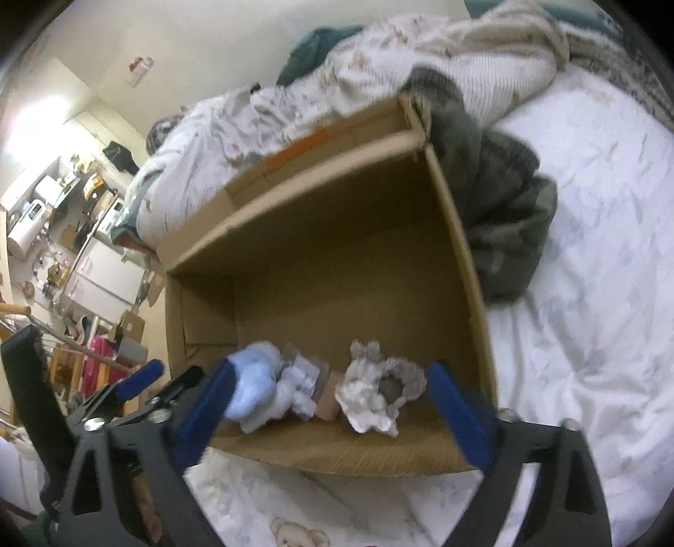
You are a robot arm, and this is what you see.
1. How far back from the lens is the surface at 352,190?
16.9 cm
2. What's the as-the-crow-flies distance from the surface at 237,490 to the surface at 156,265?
83.9 cm
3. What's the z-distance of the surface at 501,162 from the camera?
17.6 cm
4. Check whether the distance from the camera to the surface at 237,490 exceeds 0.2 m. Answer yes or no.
Yes
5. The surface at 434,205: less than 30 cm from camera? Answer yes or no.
Yes
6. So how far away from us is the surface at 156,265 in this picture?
78.6 cm
